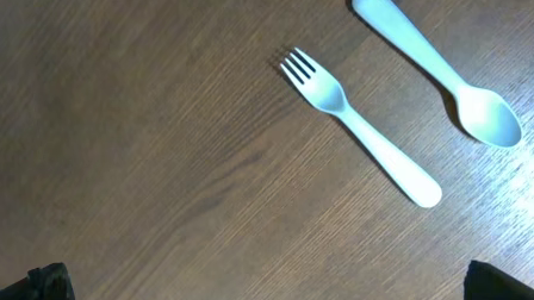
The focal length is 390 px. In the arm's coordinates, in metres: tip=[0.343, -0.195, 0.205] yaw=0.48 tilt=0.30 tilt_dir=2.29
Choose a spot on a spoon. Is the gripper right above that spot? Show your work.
Spoon: pixel (432, 66)
Spot straight below the gripper: (280, 151)
Offset right in the image ≈ 0.110 m
Offset up in the image ≈ 0.066 m
Image right, in the arm's axes = (cos(yaw), sin(yaw)) = (cos(0.48), sin(0.48)) = (0.887, 0.462)
Image up, in the arm's axes = (-sin(yaw), cos(yaw)) = (-0.462, 0.887)
Move = offset right × image right + offset up × image up = 0.110 × (0.887, 0.462) + 0.066 × (-0.462, 0.887) = (0.067, 0.109) m
New position = tip + move = (0.343, -0.195) + (0.067, 0.109) = (0.410, -0.086) m
Length of the move = √(0.067² + 0.109²) = 0.128 m
Lined up (within 0.02 m)? 0.128 ≥ 0.02, so no
